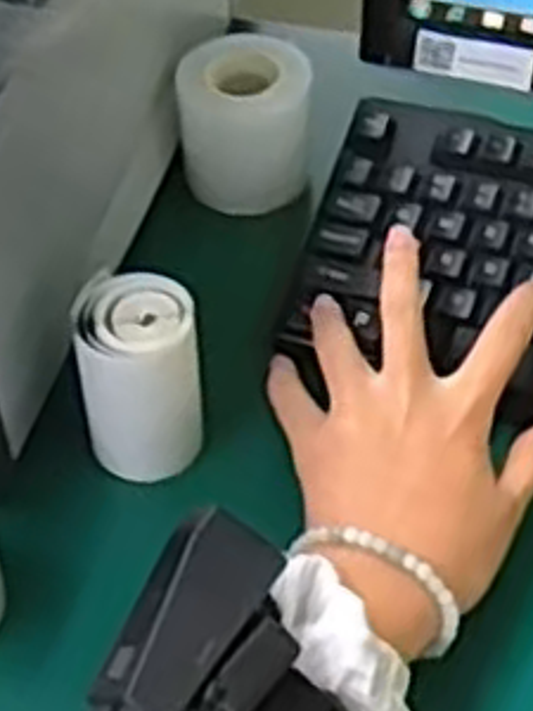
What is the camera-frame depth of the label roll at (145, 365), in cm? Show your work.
Edges: (129, 271), (148, 484)
True span parallel to the image plane ≈ 8.6 cm
Span in the image = √((148 − 129)² + (484 − 271)²) = 214 px
Focal length ≈ 1370 px
Distance from the camera = focal length × true span ÷ span in the image = 1370 × 8.6 ÷ 214 = 55.1 cm
